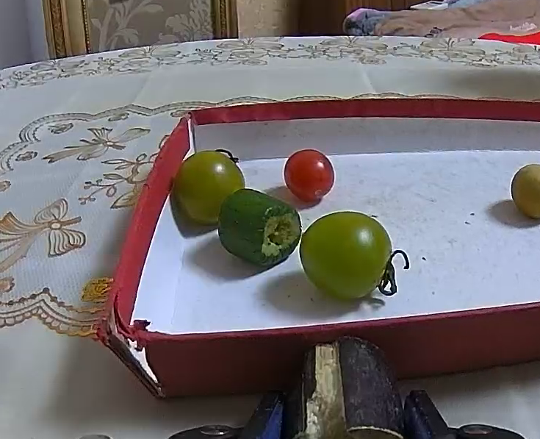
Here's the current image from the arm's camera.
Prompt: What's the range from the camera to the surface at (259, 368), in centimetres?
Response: ~16.1 centimetres.

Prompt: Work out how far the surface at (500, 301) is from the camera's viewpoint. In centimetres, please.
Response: ~20.7 centimetres.

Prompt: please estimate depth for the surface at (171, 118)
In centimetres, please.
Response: ~41.7 centimetres.

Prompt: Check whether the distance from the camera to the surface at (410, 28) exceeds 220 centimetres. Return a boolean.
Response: False

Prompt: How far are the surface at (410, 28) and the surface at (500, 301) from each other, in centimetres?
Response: ~102.6 centimetres.

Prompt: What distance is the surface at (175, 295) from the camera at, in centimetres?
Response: ~22.1 centimetres.

